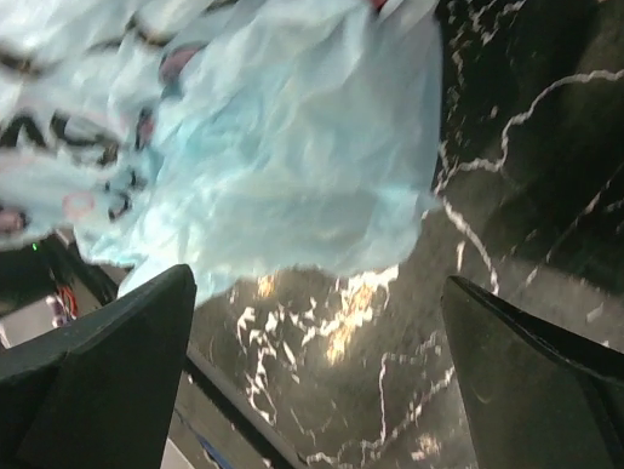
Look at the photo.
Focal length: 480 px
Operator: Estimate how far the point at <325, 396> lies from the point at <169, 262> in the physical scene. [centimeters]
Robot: 13.9
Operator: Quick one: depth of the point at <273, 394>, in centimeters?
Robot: 29.6
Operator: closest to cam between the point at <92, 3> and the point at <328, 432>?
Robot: point at <92, 3>
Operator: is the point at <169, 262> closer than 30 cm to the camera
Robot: yep
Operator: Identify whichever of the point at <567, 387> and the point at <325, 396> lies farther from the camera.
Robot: point at <325, 396>
